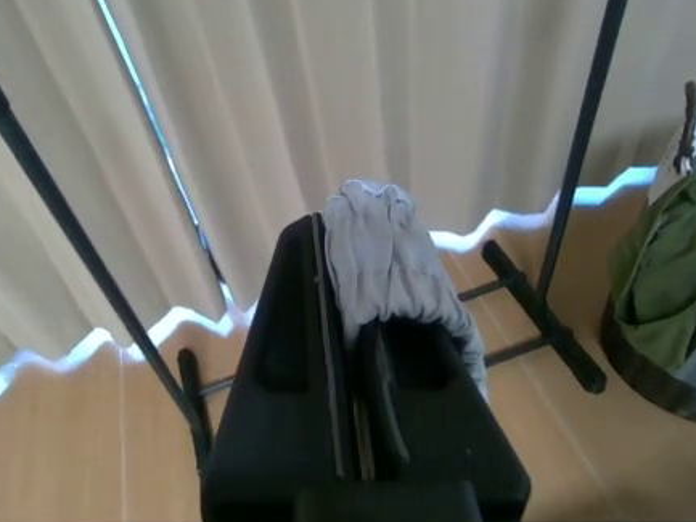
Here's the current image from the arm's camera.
is the point at 568,135 nearer to camera compared to the point at 691,285
Yes or no? No.
Camera-to-point at 598,118 range? Approx. 1.156 m.
Which has the larger depth value, the point at 131,87 or the point at 69,370? The point at 69,370.
Please estimate how far the point at 568,135 lies from the point at 691,285. Approx. 0.586 m.
Checking: how far is the point at 510,185 from my camera right now? Approx. 1.218 m.
